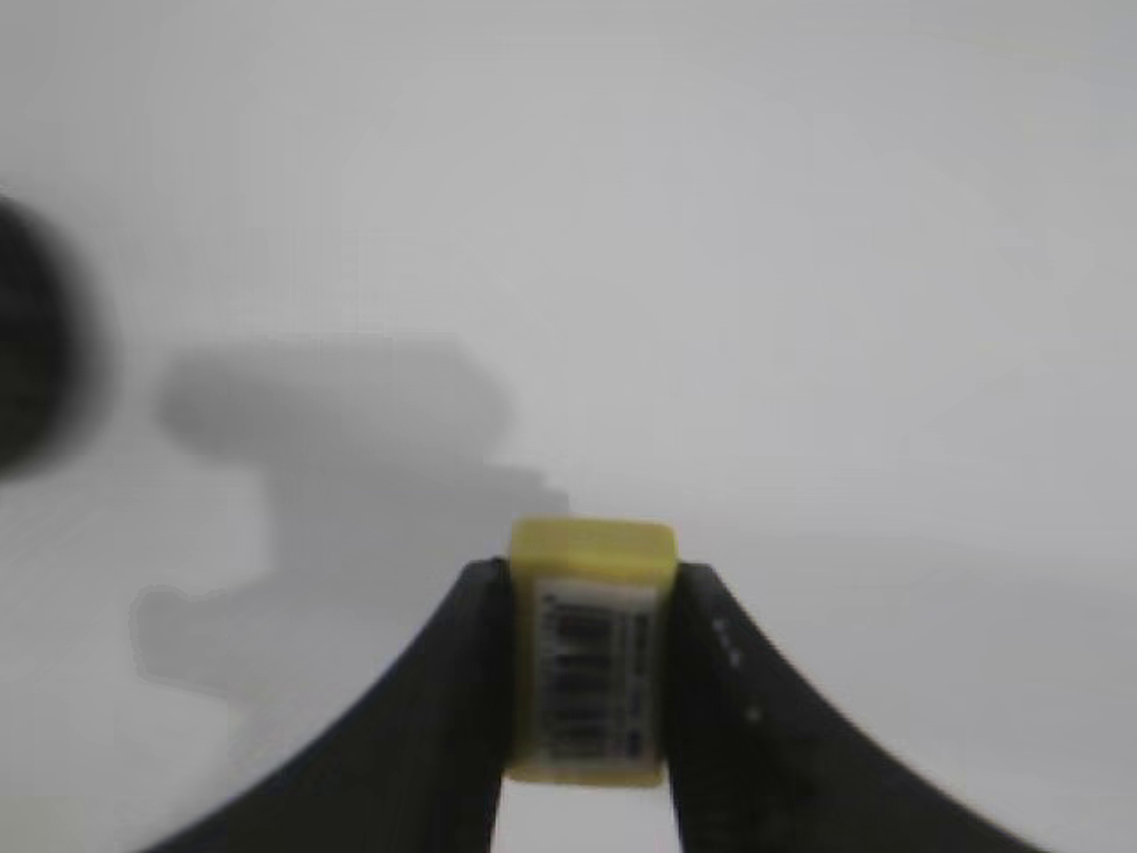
> Which is farther out, the yellow eraser or the white desk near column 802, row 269?
white desk
> is the yellow eraser over 3 cm wide
(Y/N)
N
> If you measured the yellow eraser with a tape, what would you get along its longest side (cm)? Digits only.
3.4
